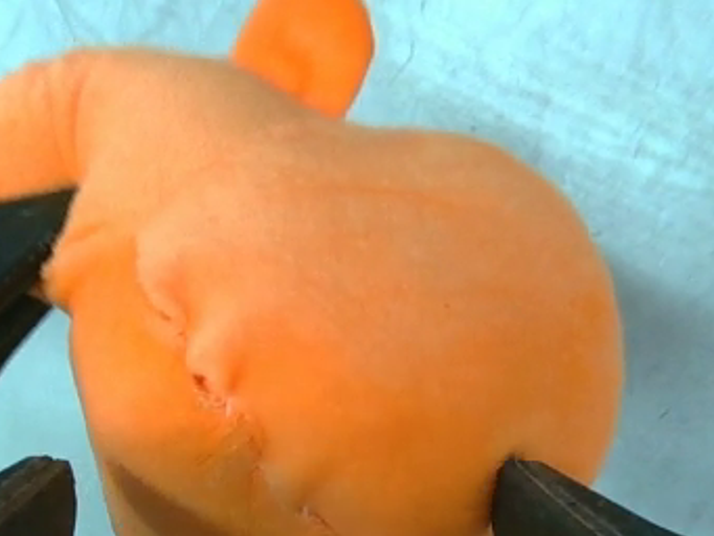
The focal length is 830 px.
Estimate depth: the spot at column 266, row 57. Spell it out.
two hundred nine millimetres
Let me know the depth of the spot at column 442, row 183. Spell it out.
one hundred sixty-one millimetres
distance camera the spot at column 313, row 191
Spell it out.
one hundred fifty-four millimetres
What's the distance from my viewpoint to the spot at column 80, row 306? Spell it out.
one hundred sixty-eight millimetres
